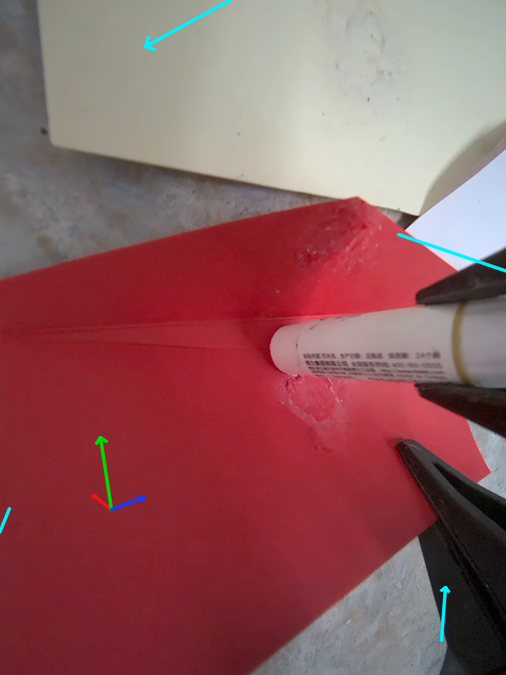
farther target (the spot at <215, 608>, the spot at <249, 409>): the spot at <249, 409>
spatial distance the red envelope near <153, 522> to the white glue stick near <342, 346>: 8 centimeters
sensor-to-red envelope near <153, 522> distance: 8 centimeters
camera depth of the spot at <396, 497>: 12 centimeters
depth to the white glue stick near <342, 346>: 10 centimeters
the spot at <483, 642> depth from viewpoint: 9 centimeters
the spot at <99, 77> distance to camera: 10 centimeters
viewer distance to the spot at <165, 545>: 8 centimeters
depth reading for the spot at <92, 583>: 7 centimeters
